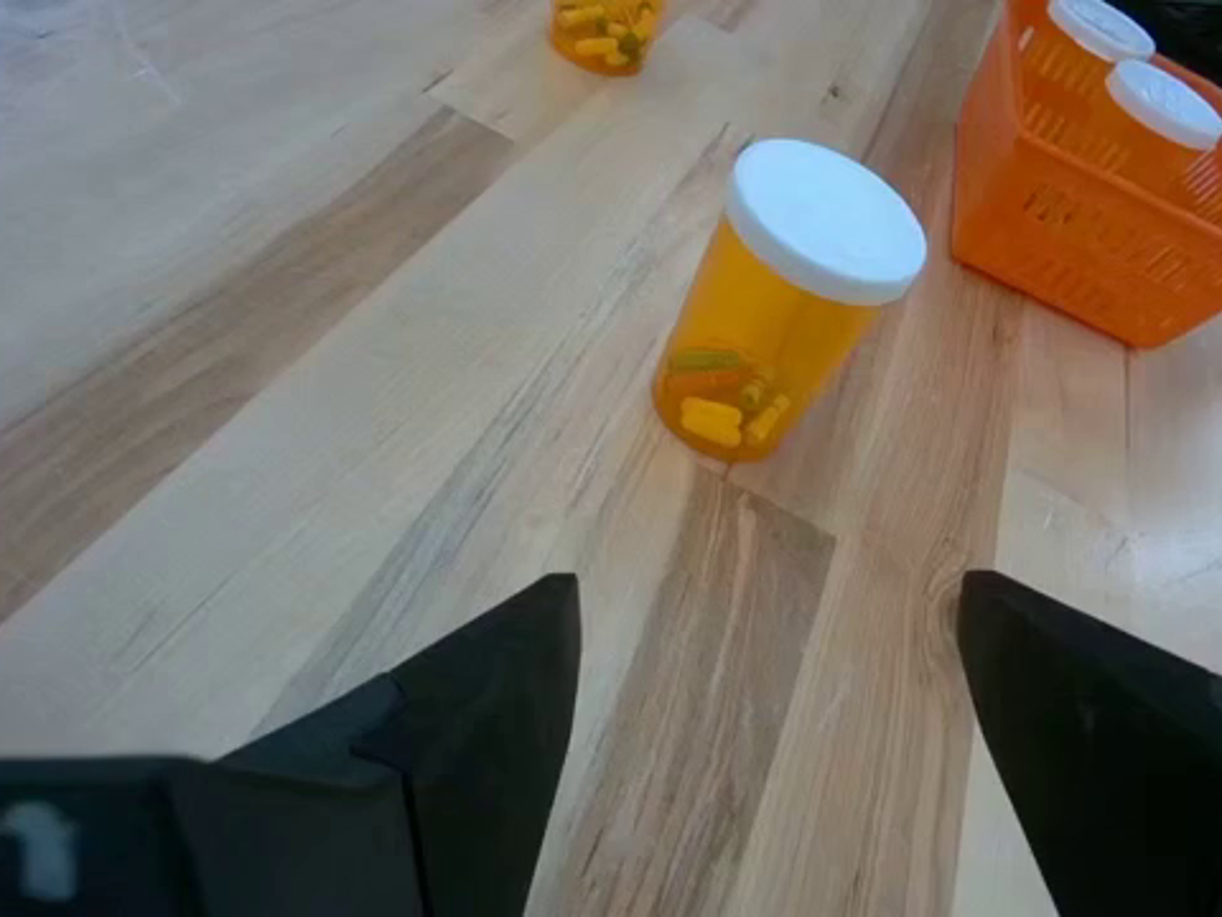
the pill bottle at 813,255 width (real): 3.9 centimeters
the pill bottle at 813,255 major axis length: 7.6 centimeters
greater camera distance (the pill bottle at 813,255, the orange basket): The orange basket
